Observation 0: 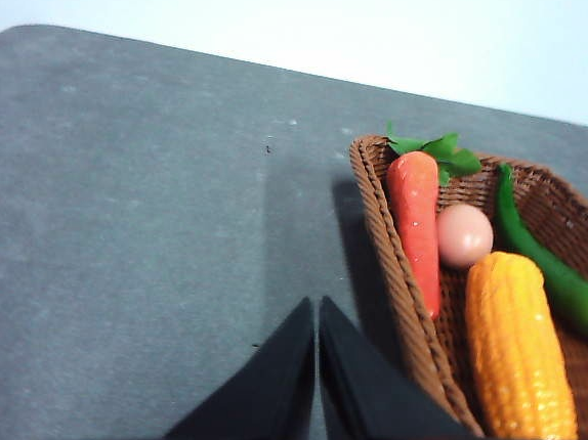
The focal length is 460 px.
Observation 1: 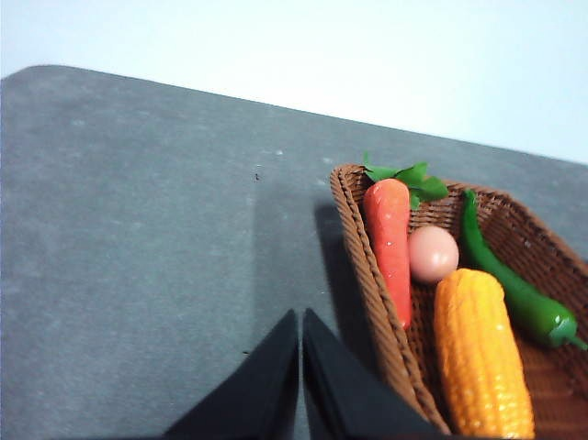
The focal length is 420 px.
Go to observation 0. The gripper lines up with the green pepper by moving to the right.
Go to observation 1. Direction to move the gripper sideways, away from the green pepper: left.
